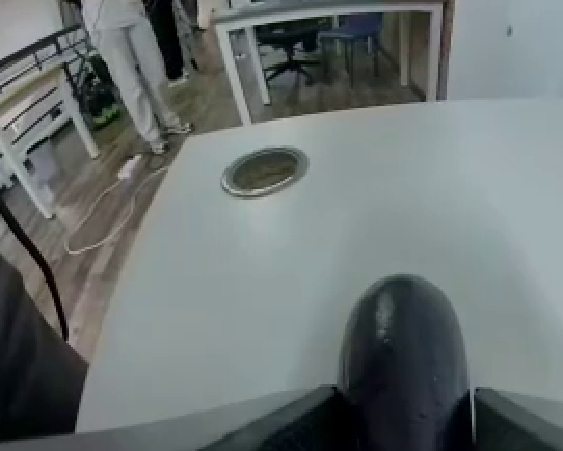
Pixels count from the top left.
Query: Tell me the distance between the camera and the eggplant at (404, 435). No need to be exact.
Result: About 8 centimeters.
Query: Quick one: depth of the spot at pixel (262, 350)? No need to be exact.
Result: About 15 centimeters.
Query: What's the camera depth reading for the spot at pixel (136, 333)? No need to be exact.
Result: About 18 centimeters.
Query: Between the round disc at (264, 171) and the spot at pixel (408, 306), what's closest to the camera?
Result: The spot at pixel (408, 306).
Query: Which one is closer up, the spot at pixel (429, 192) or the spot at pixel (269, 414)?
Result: The spot at pixel (269, 414).
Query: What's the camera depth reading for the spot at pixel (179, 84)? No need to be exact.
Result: About 392 centimeters.
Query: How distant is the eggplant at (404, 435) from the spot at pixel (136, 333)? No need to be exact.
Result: About 16 centimeters.
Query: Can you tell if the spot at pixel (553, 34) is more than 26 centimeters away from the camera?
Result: Yes.
